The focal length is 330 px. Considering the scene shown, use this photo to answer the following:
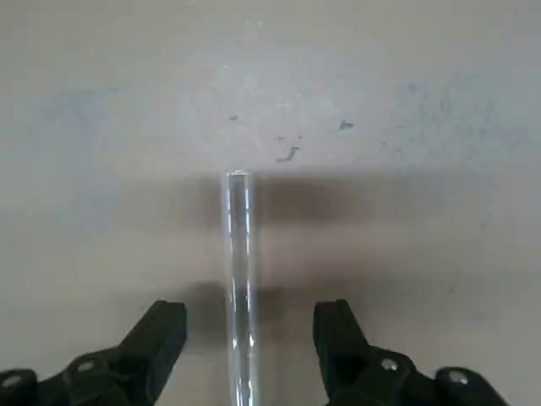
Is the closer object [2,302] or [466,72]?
[466,72]

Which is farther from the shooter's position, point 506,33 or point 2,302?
point 2,302

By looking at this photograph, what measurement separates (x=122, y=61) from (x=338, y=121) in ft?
0.40

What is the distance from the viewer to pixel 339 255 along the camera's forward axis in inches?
7.31

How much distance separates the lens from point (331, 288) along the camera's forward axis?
0.19 metres

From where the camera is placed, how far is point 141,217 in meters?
0.19

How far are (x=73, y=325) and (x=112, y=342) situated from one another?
0.082 ft

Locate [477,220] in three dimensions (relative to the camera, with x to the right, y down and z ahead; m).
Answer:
(0.114, 0.008, 0.181)

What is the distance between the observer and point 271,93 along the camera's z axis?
17.5 centimetres

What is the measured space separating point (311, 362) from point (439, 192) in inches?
4.84

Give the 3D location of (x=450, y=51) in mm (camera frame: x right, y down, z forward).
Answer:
(93, -82, 170)

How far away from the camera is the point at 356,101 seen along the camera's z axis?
175 millimetres

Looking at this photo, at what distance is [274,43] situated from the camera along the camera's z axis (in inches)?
6.77

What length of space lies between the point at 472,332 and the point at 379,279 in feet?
0.21

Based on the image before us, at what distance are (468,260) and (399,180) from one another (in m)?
0.06

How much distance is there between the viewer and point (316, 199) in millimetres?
182

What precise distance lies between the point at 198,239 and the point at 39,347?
121mm

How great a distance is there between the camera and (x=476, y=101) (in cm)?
17.3

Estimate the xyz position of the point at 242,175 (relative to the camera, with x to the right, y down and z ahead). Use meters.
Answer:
(-0.017, -0.017, 0.181)

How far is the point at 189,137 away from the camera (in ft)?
0.59
